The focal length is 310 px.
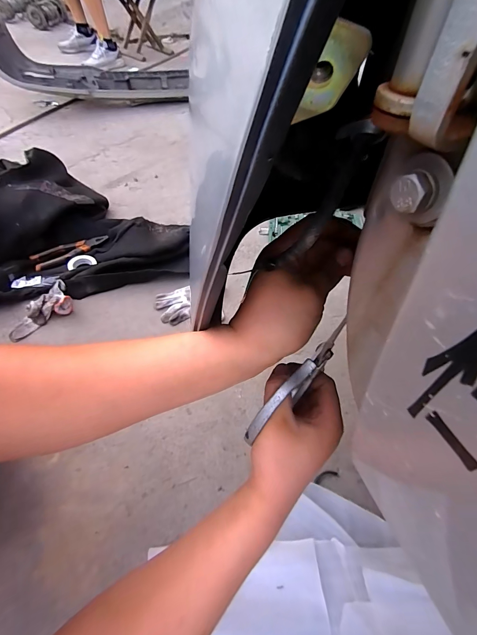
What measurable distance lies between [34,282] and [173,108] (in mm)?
1288

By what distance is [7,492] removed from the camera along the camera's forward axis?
567mm

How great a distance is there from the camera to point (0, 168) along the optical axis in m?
0.88

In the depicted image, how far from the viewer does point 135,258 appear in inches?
33.21

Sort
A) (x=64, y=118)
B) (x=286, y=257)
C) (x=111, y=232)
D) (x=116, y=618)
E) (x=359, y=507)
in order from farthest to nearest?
(x=64, y=118), (x=111, y=232), (x=359, y=507), (x=116, y=618), (x=286, y=257)

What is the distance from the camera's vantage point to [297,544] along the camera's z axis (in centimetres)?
52.0

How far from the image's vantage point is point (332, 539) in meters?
0.53

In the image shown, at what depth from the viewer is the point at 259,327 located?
0.26 metres

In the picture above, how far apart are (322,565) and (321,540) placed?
0.114 feet

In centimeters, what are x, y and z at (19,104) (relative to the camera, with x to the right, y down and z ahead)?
(-107.8, -104.7, 154.8)

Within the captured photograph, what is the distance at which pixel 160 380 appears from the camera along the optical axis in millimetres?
265

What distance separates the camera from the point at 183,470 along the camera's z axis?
59.4 cm

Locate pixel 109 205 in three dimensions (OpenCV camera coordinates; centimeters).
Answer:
(-43.0, -37.2, 104.2)

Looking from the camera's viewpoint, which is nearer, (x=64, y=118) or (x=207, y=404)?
(x=207, y=404)

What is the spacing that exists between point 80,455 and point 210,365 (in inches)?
18.85

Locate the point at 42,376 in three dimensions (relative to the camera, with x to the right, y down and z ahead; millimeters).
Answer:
(-159, 48, 254)

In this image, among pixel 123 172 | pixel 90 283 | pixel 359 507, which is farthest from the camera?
pixel 123 172

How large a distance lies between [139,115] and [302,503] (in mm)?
1790

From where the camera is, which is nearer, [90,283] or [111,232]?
[90,283]

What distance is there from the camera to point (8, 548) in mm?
520

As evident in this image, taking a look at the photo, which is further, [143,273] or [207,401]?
[143,273]

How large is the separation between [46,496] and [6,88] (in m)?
2.07

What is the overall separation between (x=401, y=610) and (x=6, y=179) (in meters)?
1.21
